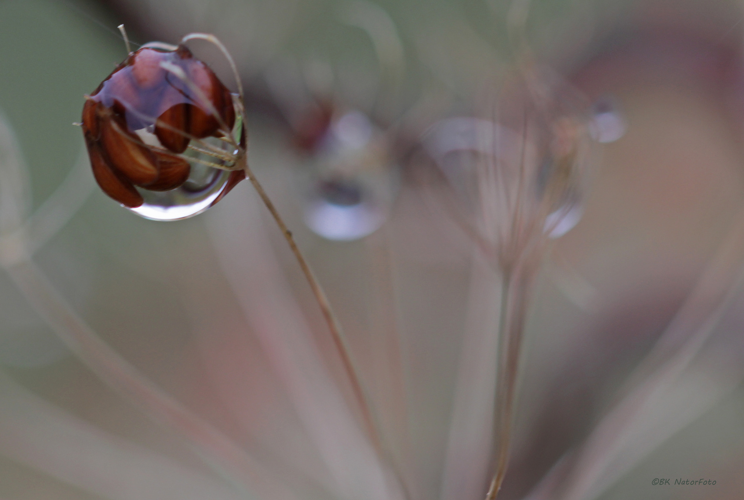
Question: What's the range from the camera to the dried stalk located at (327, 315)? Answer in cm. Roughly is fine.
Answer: 3

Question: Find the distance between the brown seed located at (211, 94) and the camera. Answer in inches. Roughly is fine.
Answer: 1

